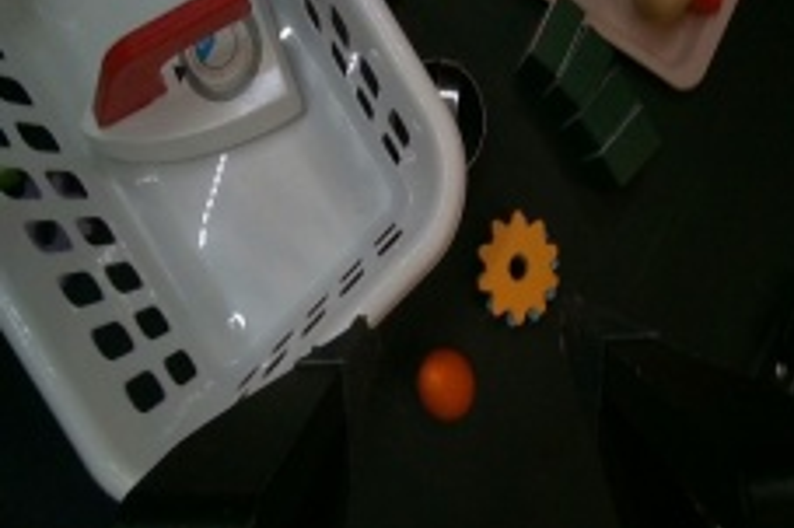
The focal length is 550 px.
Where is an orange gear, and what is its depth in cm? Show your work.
Pixel: (519, 281)
Edges: (484, 267), (554, 267)
Size in pixels = 554 - 484 = 70 px
True size ≈ 4.3 cm
Distance from the camera = focal length · true size / size in pixels = 550 · 4.3 / 70 = 33.8 cm
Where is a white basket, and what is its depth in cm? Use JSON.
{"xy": [141, 302], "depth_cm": 30.9}
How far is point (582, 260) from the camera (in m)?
0.35
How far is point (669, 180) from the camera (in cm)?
35.8
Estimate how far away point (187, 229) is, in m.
0.33
